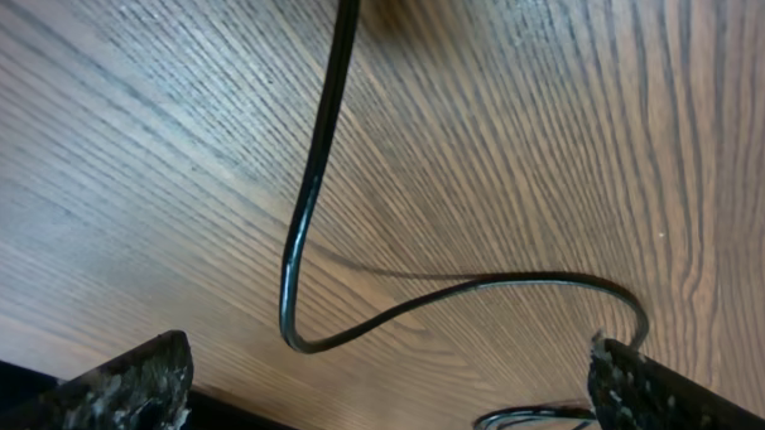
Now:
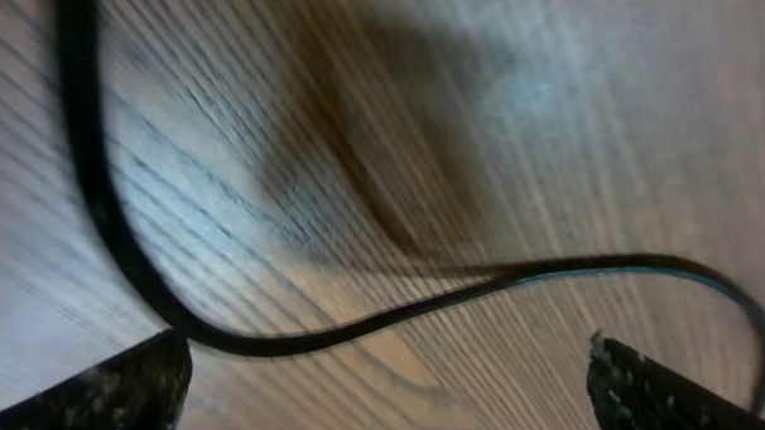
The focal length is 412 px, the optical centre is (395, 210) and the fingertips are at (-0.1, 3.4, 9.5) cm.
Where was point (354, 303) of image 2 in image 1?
[375, 290]
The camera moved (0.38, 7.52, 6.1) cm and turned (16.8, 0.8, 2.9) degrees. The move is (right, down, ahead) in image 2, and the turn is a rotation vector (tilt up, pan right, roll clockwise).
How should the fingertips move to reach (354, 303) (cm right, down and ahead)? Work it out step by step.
Same point in image 1: (375, 290)
Lens distortion: small
With the camera's turn undone = (375, 290) rotated by (-16.8, -0.8, -2.9) degrees = (374, 428)
Shift in y = 428 - 303 = 125 px
Pixels from centre = 428 - 210 = 218 px
Depth = (focal length * move down - pixels from centre * move ahead) / shift = (412 * 7.52 - 218 * 6.1) / 125 = (3098.24 - 1329.8) / 125 = 1768.44 / 125 = 14.1 cm
Right of the camera = (x - centre x) * depth / focal length = (354 - 395) * 14.1 / 412 = -1.4 cm
Down from the camera = (y - centre y) * depth / focal length = (303 - 210) * 14.1 / 412 = 3.2 cm
Offset = (right, down, depth) - fingertips = (-1.4, 3.2, 14.1) - (-0.1, 3.4, 9.5) = (-1.3, -0.2, 4.6) cm
Would the fingertips close on that exact spot? no
